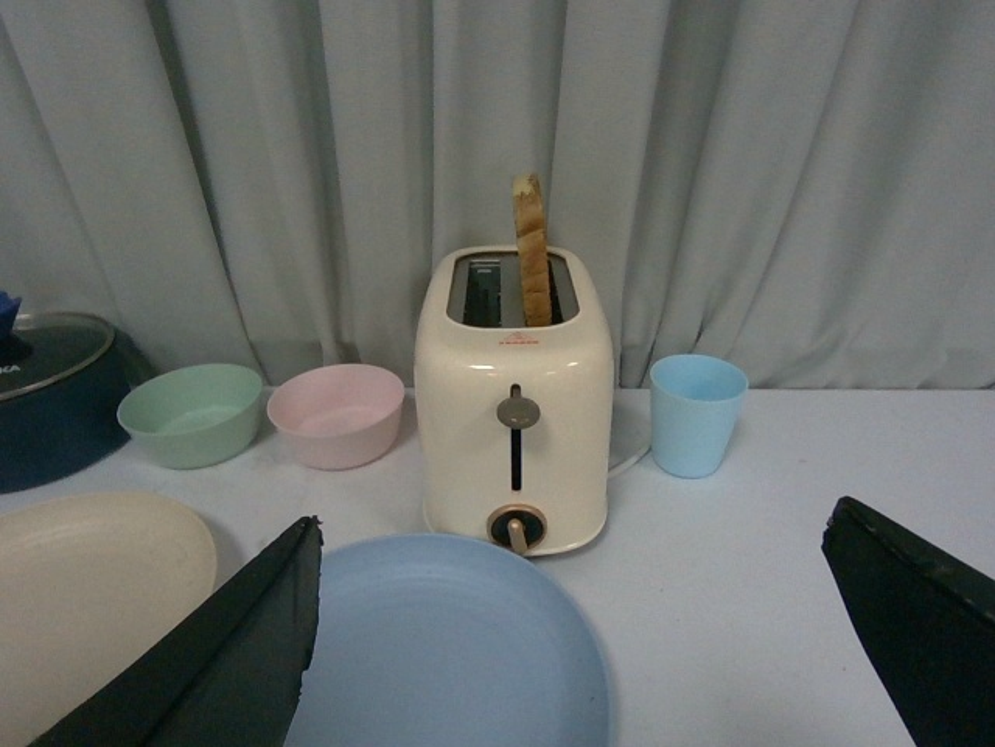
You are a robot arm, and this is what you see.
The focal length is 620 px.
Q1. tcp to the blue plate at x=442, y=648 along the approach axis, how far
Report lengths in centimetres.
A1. 16.3 centimetres more.

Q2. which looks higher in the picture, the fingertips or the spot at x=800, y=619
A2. In the picture, the fingertips appear higher than the spot at x=800, y=619.

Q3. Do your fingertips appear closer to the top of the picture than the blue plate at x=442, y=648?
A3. Yes.

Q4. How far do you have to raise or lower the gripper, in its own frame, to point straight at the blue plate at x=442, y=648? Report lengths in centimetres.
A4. Move 25.3 centimetres down.

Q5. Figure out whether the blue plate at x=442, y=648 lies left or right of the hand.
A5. left

